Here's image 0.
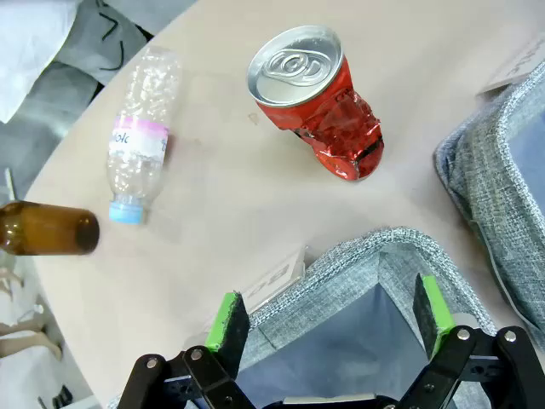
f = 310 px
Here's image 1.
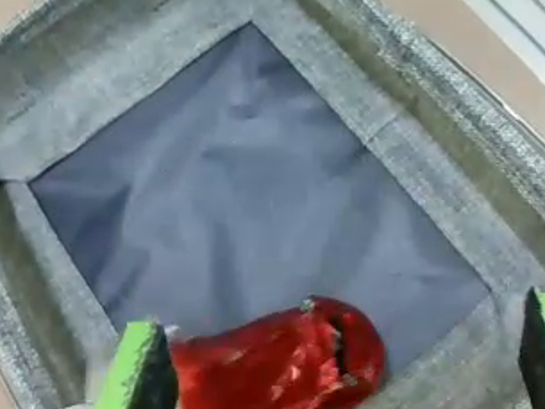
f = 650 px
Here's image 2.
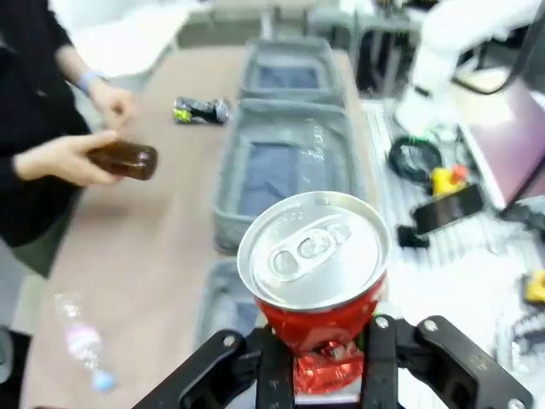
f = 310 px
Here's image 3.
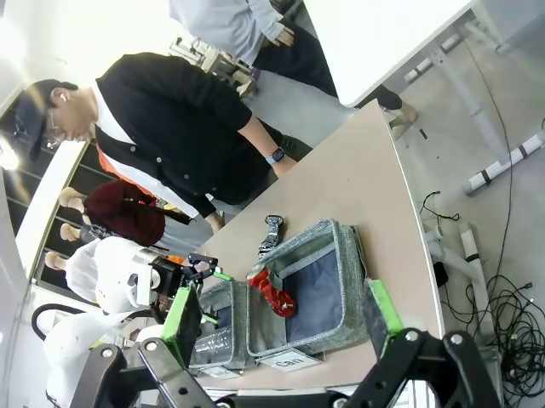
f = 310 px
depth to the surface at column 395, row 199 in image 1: 318 mm
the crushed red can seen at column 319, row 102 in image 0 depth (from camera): 139 mm
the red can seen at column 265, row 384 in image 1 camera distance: 252 mm
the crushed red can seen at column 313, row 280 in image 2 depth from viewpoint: 86 mm
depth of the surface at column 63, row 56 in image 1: 342 mm
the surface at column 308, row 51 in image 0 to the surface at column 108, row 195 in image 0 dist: 280 mm
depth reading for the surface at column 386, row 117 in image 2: 898 mm
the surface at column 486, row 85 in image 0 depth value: 214 mm
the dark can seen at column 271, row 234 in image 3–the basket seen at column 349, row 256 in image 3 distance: 323 mm
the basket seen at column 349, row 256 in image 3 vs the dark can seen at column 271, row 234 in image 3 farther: the dark can
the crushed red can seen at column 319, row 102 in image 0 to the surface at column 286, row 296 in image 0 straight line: 101 mm
